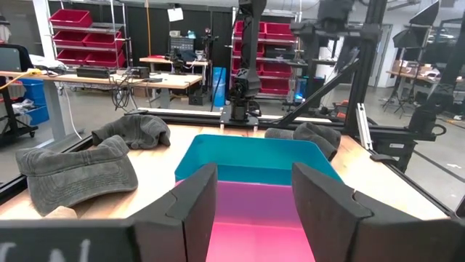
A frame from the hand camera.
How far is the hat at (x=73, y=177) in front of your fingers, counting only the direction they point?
23.0 cm
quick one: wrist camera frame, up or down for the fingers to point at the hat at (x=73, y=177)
down
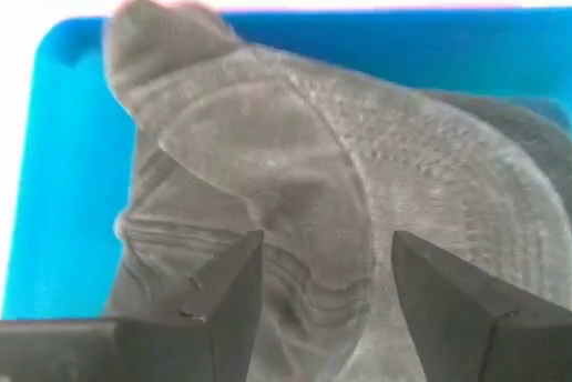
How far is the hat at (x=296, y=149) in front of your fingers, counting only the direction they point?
3.1 cm
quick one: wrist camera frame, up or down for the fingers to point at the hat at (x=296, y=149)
up
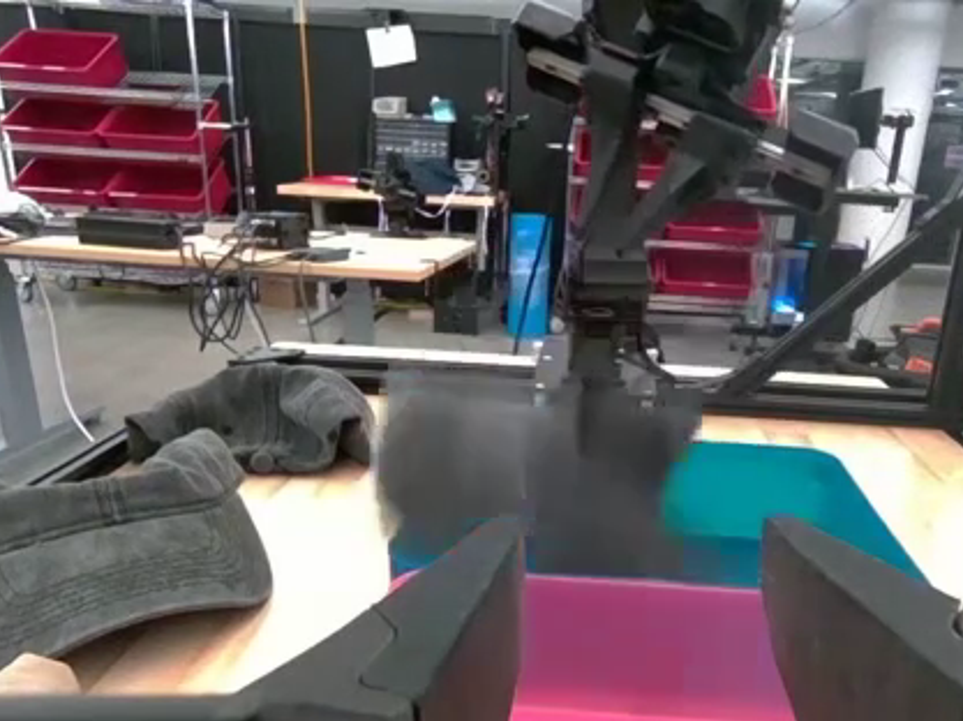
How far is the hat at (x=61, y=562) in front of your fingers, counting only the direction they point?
22.9 cm
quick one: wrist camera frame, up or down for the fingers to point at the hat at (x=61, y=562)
down
